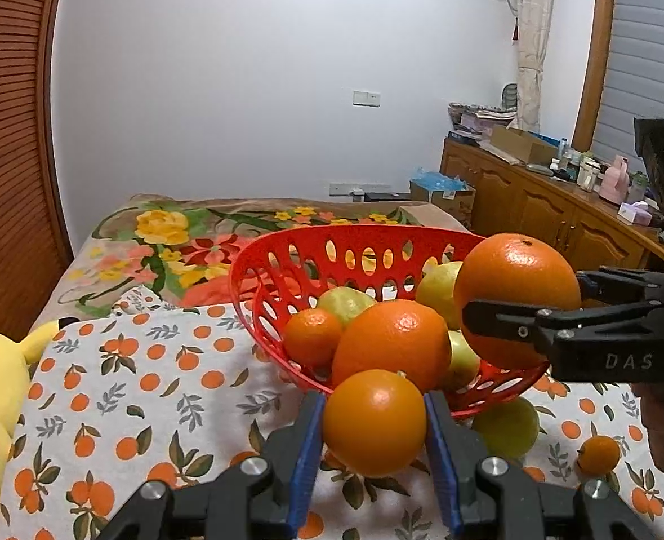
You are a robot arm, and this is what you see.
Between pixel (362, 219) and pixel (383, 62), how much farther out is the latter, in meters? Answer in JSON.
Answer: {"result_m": 0.52}
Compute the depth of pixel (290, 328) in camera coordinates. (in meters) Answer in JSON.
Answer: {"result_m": 0.24}
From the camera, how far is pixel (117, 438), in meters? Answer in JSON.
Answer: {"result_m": 0.21}
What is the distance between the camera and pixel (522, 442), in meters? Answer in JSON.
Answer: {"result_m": 0.19}
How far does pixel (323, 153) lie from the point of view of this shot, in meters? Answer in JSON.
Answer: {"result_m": 2.09}
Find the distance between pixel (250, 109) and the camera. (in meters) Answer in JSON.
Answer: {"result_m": 1.84}
